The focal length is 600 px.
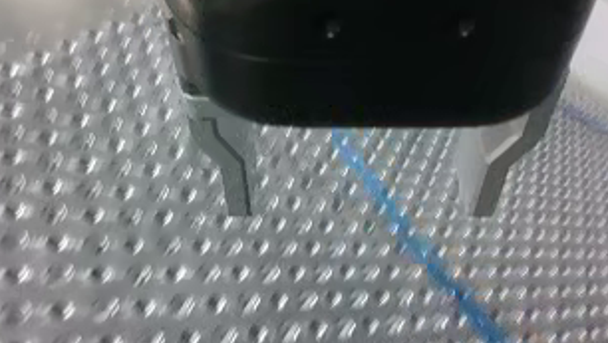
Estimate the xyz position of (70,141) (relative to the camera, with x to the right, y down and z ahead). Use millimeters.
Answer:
(-101, -13, 265)

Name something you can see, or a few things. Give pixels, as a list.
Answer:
- blue cable [404, 232]

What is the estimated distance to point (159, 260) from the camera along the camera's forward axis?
241 mm

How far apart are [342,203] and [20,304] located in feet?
0.553

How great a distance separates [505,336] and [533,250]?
92 millimetres

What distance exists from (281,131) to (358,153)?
0.052m

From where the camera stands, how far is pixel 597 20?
3.542ft

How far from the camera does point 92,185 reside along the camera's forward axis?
253 millimetres

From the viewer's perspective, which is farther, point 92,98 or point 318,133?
point 318,133

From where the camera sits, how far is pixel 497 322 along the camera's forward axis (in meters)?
0.311

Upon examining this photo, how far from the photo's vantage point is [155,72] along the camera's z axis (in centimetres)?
33.1

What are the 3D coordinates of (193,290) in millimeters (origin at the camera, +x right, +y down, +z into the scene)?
(-43, 47, 238)

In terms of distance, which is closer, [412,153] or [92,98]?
[92,98]

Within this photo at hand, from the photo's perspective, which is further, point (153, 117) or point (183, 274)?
point (153, 117)

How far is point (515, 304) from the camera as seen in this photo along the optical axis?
32.8cm

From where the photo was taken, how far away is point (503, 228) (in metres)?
0.380

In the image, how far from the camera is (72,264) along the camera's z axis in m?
0.221

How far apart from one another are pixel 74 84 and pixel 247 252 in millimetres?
123
